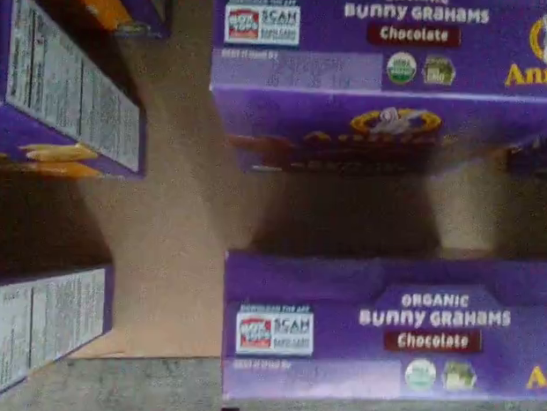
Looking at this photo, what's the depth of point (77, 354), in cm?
36.8 centimeters
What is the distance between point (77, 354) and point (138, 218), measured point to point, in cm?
10.2 centimeters
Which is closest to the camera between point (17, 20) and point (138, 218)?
point (17, 20)
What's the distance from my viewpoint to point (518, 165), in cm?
36.1 centimeters
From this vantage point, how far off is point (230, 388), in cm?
16.9 centimeters
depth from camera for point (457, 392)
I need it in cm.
16.9 centimeters
